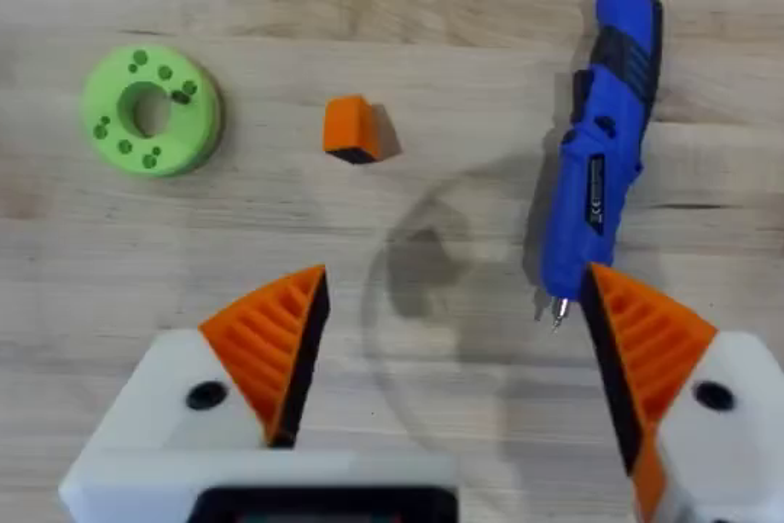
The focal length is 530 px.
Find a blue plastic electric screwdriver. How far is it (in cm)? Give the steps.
Position in the image: (600, 138)
Opposite edges: (559, 153), (639, 169)
Size in the image = √((639 - 559)² + (169 - 153)²) = 82 px
Physical size ≈ 5.2 cm
Distance from the camera = focal length · physical size / size in the image = 530 · 5.2 / 82 = 33.6 cm
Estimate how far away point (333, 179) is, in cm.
38.1
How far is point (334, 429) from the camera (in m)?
0.396
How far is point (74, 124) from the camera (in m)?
0.381
